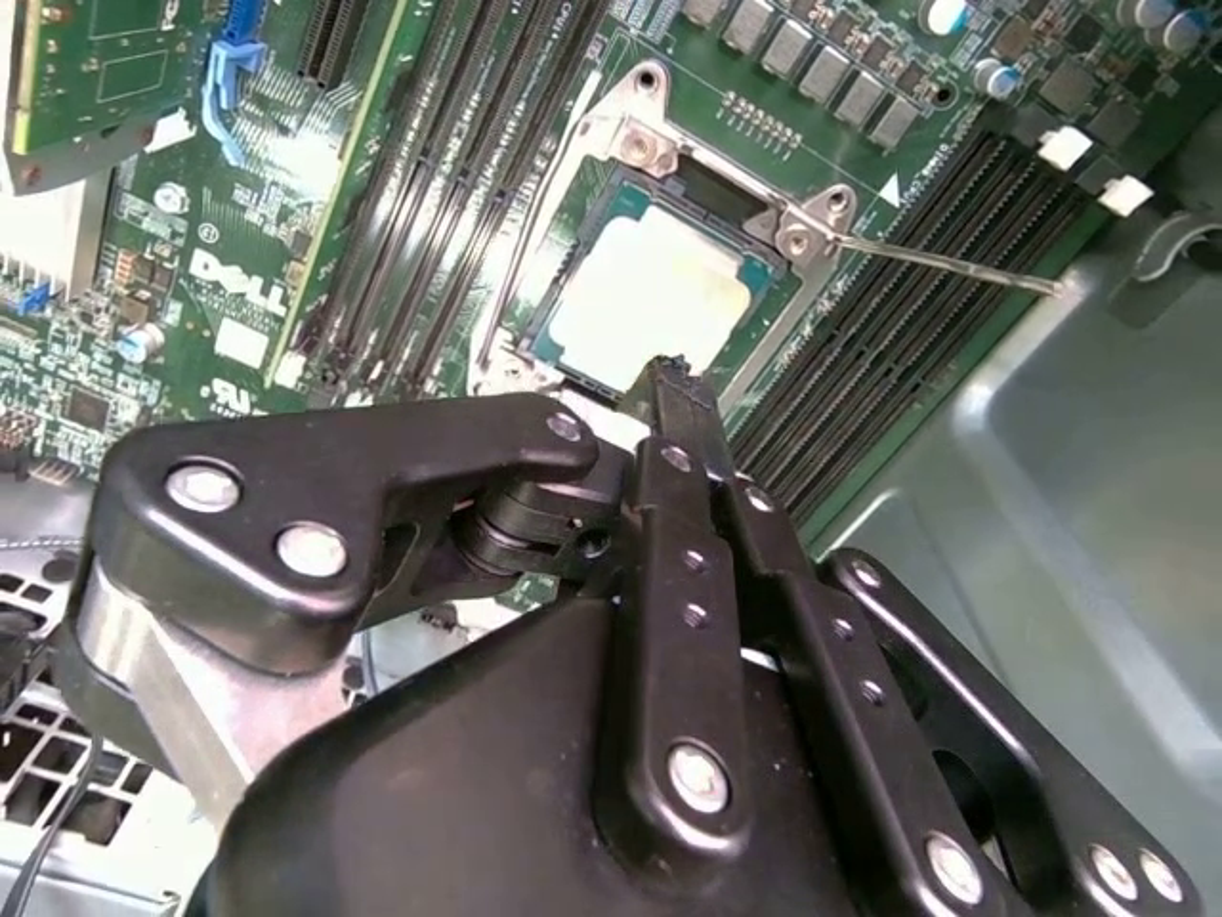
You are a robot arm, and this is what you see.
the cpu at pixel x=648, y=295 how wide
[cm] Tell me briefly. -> The physical width of the cpu at pixel x=648, y=295 comes out to 4.3 cm.
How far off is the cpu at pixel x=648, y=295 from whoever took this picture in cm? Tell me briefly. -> From where the picture was taken, the cpu at pixel x=648, y=295 is about 19.6 cm away.
